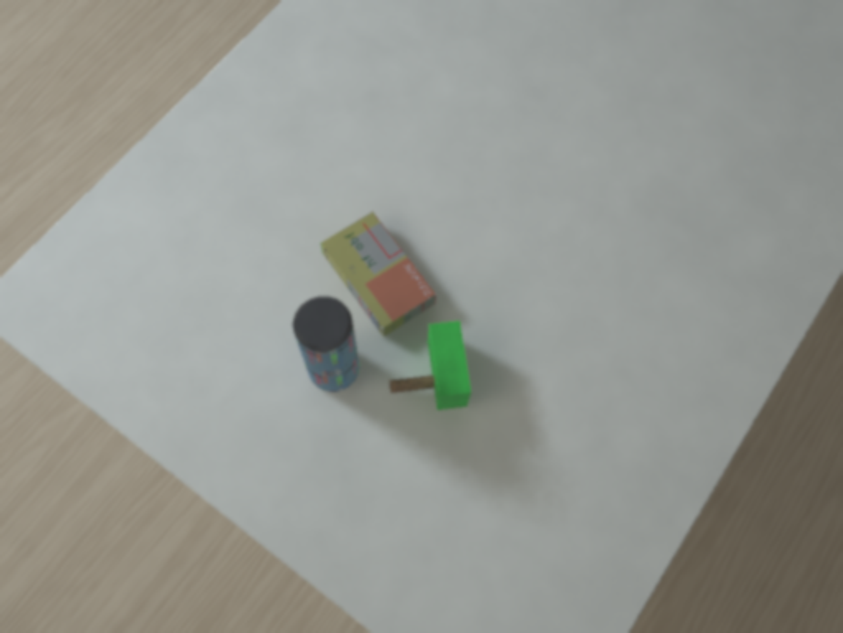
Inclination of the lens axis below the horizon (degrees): 69
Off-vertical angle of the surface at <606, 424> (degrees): 90
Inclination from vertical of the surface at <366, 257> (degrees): 90
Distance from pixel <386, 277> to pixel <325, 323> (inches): 5.9
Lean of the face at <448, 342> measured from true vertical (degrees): 90
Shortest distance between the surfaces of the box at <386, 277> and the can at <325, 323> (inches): 1.3
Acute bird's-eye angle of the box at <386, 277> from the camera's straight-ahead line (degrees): 39
